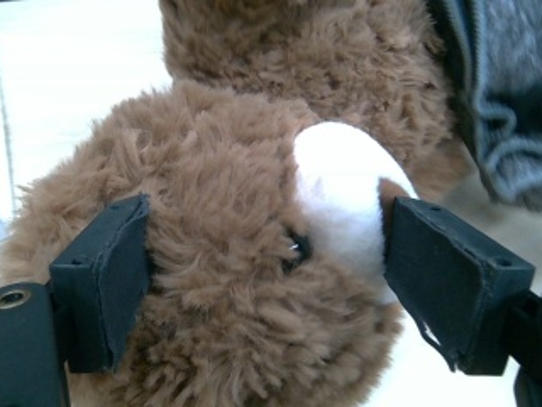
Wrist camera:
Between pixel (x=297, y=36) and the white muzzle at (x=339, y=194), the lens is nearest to the white muzzle at (x=339, y=194).
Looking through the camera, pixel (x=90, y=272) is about 64 millimeters away.
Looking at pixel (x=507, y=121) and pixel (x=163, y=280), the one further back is pixel (x=507, y=121).
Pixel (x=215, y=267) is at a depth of 91 millimeters.
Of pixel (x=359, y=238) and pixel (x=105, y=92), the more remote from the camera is pixel (x=105, y=92).
